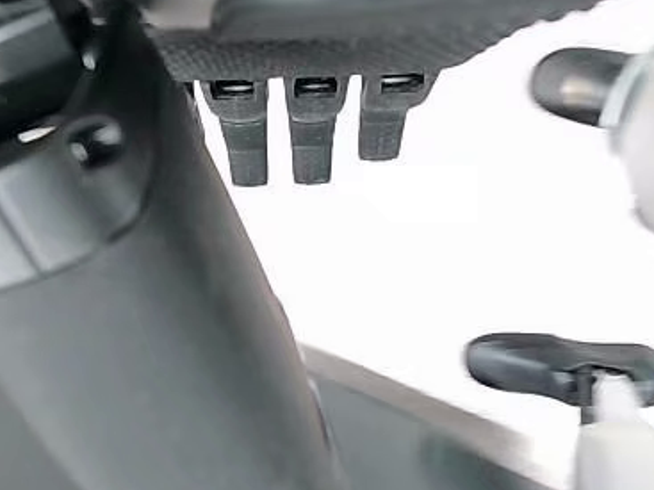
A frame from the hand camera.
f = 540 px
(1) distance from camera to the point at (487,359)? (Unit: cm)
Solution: The point at (487,359) sits about 60.3 cm away.
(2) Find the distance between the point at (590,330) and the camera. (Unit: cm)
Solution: 59.6 cm or so.
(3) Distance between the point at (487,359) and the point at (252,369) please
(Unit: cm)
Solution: The distance is about 57.2 cm.
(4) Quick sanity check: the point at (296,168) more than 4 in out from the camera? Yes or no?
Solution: Yes
